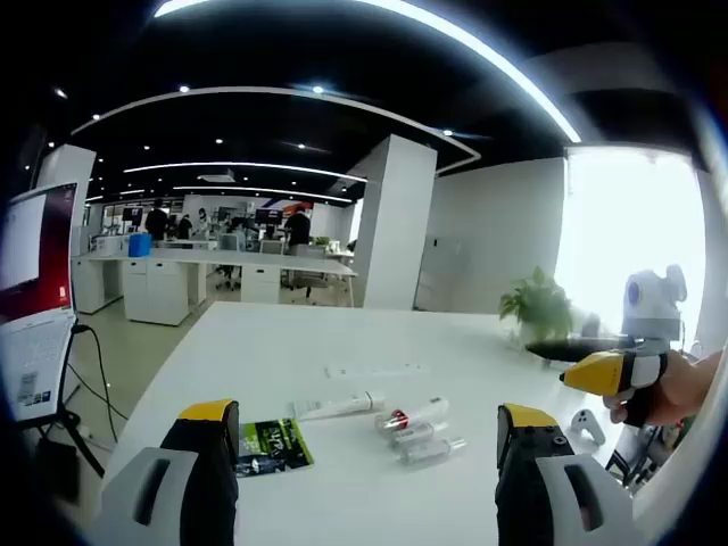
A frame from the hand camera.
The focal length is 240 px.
Give me the range from the camera to the broad white table at (341, 342).
Approx. 2.6 feet.
What's the depth of the surface at (516, 139) in this frame?
Approx. 6.4 feet.
Please tell me whether the surface at (253, 143) or the surface at (323, 106) is farther from the camera.
The surface at (253, 143).
What is the distance between the camera and the surface at (364, 357)?
Approx. 2.3 feet.
Distance of the surface at (553, 311) from the lens?
Approx. 2.7 feet.
How far is the surface at (451, 267) from where the picture was taken?
Approx. 10.9 feet.
Estimate the true distance between the broad white table at (341, 342) and the surface at (364, 357).
Approx. 0.4 feet.
What's the spatial distance between the surface at (553, 311) and the surface at (516, 139)?
Approx. 7.8 feet.
